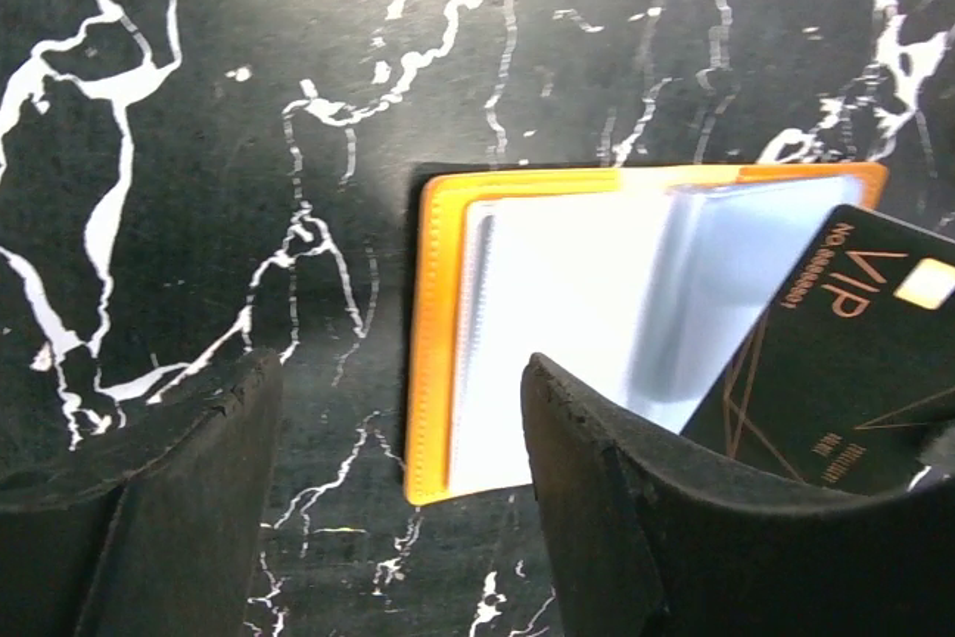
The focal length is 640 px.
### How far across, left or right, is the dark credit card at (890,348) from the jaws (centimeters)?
11.9 centimeters to the right.

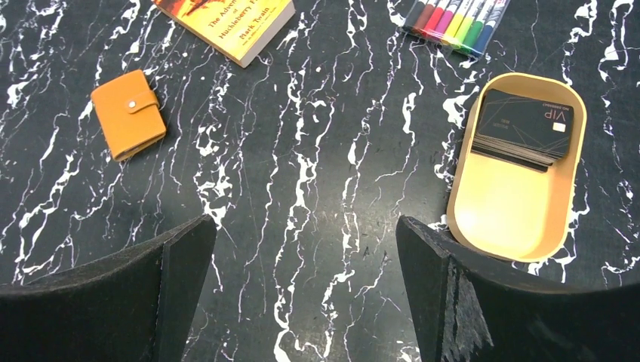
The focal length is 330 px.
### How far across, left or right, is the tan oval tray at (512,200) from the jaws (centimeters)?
21.3 centimeters to the right.

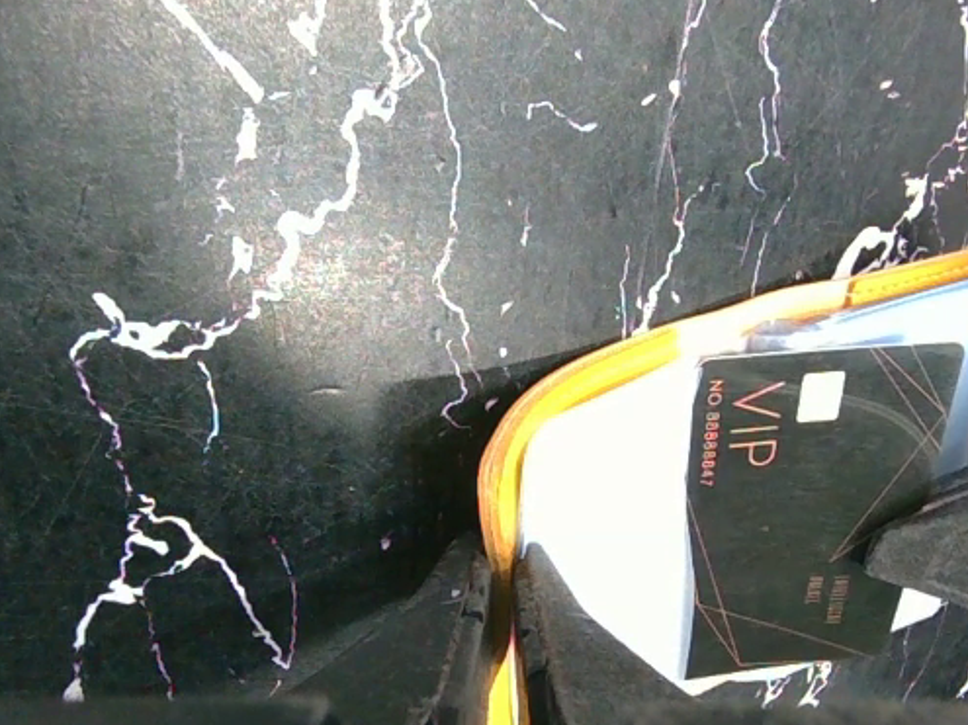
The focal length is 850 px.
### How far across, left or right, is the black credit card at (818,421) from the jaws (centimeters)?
6.5 centimeters to the right.

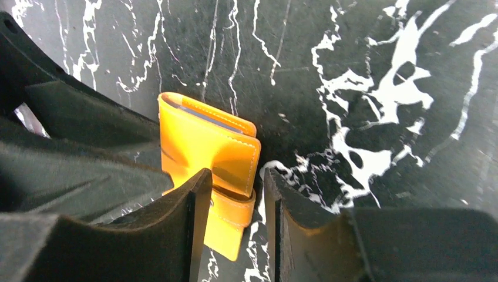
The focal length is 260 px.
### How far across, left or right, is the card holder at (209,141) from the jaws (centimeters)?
1.5 centimeters to the left.

